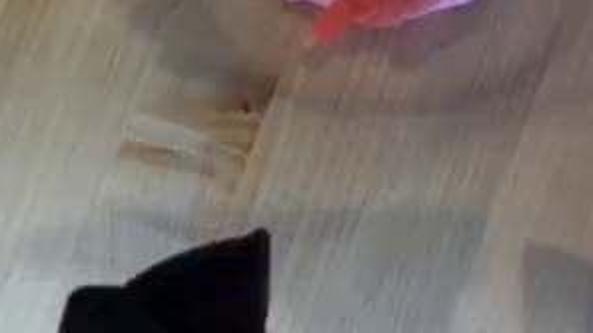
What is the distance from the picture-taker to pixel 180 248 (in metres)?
0.264

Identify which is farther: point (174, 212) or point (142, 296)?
point (174, 212)

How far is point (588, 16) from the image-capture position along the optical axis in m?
0.286

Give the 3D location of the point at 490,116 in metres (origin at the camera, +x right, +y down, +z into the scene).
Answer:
(0.072, -0.018, 0.278)

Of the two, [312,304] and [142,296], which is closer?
[142,296]

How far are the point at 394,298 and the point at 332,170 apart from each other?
0.171 feet

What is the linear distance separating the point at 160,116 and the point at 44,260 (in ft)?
0.222

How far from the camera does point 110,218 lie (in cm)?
26.5

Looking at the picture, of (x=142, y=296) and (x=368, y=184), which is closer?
(x=142, y=296)

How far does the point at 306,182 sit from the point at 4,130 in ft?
0.373

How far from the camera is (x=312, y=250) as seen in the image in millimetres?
266

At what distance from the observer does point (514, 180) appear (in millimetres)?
274

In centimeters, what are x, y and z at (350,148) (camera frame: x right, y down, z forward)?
(2.0, -0.6, 27.3)

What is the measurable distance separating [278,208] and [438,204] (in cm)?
5.9

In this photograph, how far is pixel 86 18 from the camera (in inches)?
10.90

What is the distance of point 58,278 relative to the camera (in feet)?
0.854

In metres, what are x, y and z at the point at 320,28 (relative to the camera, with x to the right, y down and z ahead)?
(0.008, -0.047, 0.254)

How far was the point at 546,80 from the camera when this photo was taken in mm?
281

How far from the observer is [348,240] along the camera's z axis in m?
0.267

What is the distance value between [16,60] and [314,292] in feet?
0.462

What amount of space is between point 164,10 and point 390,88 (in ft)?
0.296
